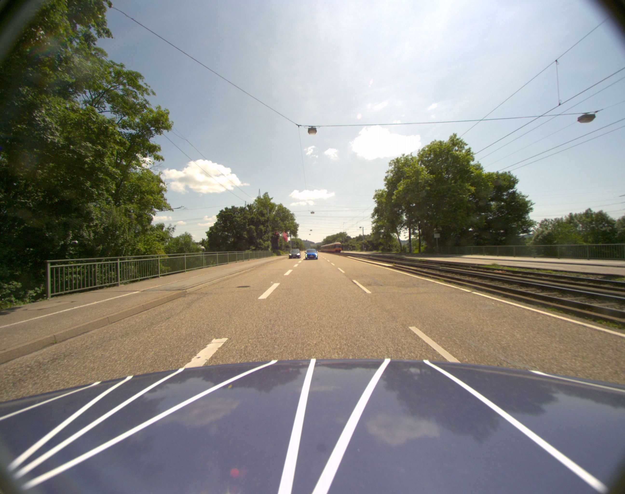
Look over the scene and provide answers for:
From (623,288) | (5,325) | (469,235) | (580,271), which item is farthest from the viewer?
(469,235)

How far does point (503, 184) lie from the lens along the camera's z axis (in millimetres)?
37506

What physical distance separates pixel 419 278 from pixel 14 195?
17.5 m

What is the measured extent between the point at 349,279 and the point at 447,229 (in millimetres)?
36257

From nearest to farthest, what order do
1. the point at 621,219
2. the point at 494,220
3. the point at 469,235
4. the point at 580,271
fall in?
1. the point at 580,271
2. the point at 494,220
3. the point at 469,235
4. the point at 621,219

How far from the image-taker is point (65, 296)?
7289mm

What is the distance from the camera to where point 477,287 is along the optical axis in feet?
27.7

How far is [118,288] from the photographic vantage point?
9175 mm

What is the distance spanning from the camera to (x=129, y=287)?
9664mm

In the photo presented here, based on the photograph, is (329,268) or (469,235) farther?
(469,235)

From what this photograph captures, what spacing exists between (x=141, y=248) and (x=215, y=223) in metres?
33.4

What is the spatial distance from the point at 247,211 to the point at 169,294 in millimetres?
40559

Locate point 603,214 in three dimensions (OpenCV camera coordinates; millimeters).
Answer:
(69733, -8510, 52892)

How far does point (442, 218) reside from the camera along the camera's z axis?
33344mm

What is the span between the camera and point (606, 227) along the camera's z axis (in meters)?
51.9

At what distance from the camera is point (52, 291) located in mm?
6924

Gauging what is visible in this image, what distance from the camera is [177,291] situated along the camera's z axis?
27.9 feet

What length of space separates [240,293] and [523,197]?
51.7 m

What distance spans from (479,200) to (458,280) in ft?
124

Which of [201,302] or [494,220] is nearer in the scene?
[201,302]

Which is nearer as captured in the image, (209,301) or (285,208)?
(209,301)

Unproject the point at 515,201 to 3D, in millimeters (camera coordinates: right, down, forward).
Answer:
(37322, -8913, 40556)

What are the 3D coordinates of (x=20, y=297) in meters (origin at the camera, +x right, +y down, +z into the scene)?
(-9.33, 1.52, 6.99)
